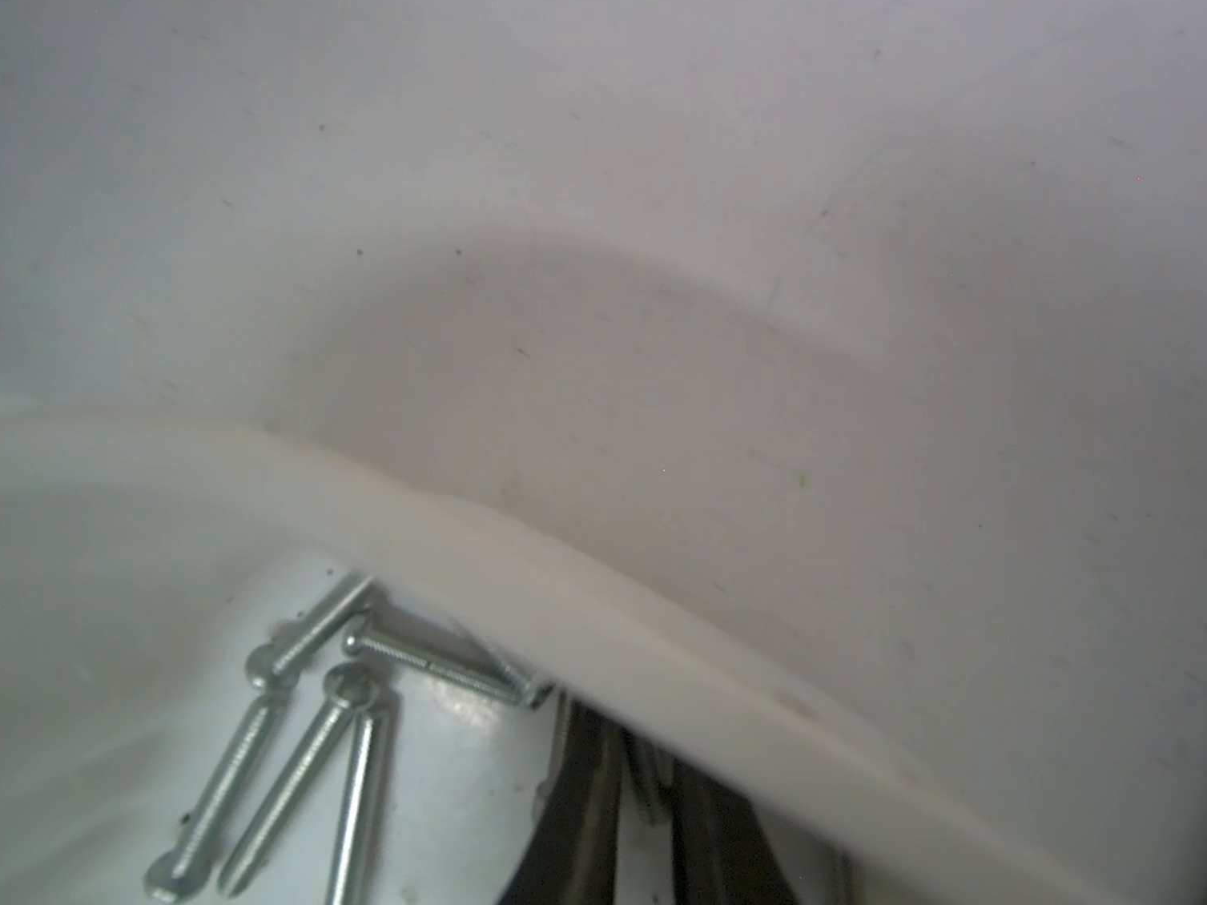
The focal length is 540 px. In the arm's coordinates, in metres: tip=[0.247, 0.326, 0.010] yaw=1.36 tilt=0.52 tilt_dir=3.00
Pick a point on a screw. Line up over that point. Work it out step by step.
Screw: pixel (181, 870)
Spot straight below the gripper: (634, 730)
Error right in the image: about -0.081 m
Error up in the image: about -0.024 m
Image right, in the arm's axes = (cos(yaw), sin(yaw)) = (cos(1.36), sin(1.36)) = (0.209, 0.978)
Image up, in the arm's axes = (-sin(yaw), cos(yaw)) = (-0.978, 0.209)
Move = error right * image right + error up * image up = -0.081 * (0.209, 0.978) + (-0.024) * (-0.978, 0.209) = (0.007, -0.084) m
New position = tip + move = (0.247, 0.326) + (0.007, -0.084) = (0.254, 0.242) m
Length of the move = sqrt(0.007^2 + (-0.084)^2) = 0.084 m
Lined up to begin with (within 0.02 m)? 0.084 >= 0.02, so no
